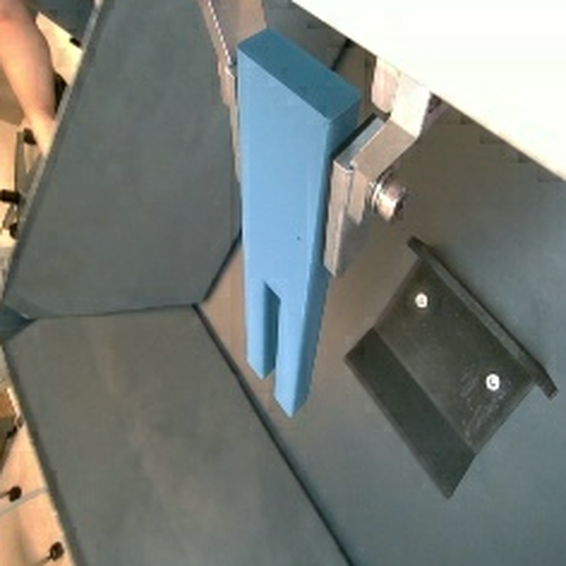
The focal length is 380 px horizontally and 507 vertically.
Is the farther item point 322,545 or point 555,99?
point 322,545

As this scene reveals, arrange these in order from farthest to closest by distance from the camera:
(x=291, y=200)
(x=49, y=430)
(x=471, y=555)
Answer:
1. (x=49, y=430)
2. (x=471, y=555)
3. (x=291, y=200)

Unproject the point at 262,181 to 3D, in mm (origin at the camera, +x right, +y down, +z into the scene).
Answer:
(-8, -29, 139)

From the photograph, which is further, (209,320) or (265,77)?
(209,320)

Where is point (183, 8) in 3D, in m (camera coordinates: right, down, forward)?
(-0.096, -0.199, 0.356)

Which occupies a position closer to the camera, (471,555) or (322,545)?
(471,555)

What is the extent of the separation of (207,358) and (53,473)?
181 mm

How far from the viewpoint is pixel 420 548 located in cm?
34.5

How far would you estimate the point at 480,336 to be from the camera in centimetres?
31.6

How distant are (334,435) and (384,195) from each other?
1.039 ft

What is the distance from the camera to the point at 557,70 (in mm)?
60

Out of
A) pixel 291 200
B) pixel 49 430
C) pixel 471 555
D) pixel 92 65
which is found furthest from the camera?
pixel 49 430

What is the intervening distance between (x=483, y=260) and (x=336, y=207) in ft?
0.849

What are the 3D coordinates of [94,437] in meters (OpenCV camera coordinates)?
(-0.205, 0.127, 0.406)

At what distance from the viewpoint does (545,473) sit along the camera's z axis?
0.981 feet

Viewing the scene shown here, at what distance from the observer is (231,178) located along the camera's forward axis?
419 millimetres

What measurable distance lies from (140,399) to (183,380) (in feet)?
0.164

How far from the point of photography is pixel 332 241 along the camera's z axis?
4.99 inches

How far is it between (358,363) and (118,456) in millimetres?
266

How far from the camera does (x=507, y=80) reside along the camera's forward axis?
66 millimetres

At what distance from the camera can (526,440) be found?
12.04 inches

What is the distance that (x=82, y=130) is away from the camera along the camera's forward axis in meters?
0.387

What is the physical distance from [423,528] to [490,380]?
123 mm
